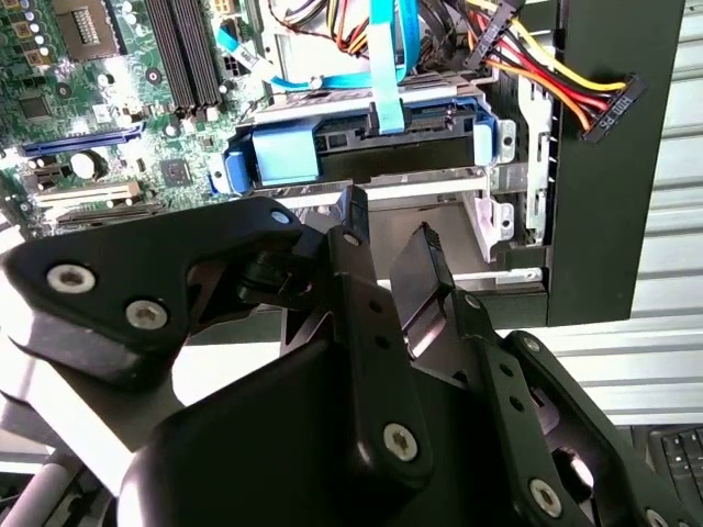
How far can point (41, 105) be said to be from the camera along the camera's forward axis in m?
0.329

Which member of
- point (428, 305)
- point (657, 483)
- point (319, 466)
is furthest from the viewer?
point (428, 305)

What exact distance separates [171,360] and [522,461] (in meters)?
0.060

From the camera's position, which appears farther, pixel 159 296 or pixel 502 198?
pixel 502 198

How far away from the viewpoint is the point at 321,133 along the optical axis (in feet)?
0.608

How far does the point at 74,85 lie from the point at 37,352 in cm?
33.6

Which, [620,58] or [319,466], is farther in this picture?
[620,58]

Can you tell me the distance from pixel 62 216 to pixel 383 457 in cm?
39.8

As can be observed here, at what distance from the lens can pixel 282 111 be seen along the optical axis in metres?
0.189

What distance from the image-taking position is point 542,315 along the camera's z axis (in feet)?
0.630

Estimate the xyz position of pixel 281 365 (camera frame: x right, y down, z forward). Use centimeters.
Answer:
(-1.2, 1.9, 7.8)

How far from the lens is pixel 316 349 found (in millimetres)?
85

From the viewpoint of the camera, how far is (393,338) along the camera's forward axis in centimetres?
8.7

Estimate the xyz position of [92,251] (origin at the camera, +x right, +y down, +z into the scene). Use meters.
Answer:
(-0.044, -0.002, 0.073)

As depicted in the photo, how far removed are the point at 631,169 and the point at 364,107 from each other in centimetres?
10.6

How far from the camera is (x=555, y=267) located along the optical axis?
181 mm

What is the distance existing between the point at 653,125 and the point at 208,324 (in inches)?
6.38

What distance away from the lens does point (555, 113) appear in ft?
0.517

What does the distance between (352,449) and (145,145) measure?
1.113 feet

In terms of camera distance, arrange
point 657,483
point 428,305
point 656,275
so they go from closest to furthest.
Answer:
point 657,483 < point 428,305 < point 656,275

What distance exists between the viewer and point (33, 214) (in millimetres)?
375

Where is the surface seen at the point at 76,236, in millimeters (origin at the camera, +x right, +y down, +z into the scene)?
(-47, -4, 74)
